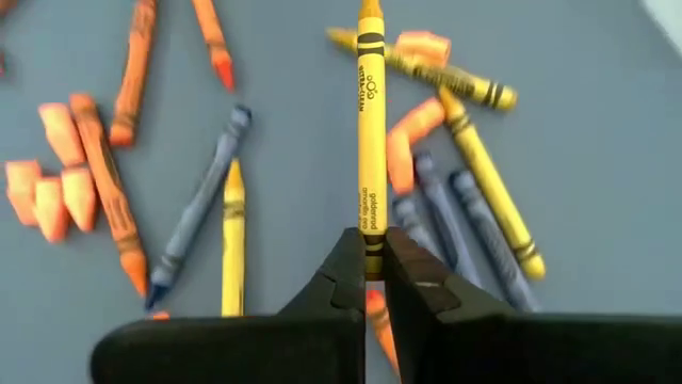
Q1. The yellow crayon at column 370, row 128 vs the spot at column 509, row 172: is the first one farther from the camera? Reply YES or NO.
A1. NO.

Q2. How far from the camera would you say the spot at column 266, row 219 is in centimetres? Round it. Number only.
A2. 15

Q3. How much distance separates the camera from the spot at column 312, row 249 in centimetres? Round it. Number only.
A3. 15

Q4. Could you estimate how far the spot at column 494, row 20 is from the camera in centimetres? Round it. Number only.
A4. 17

Q5. Guess how far the spot at column 239, row 277 is from the lens. (in centimetres) Round it. Number only.
A5. 14

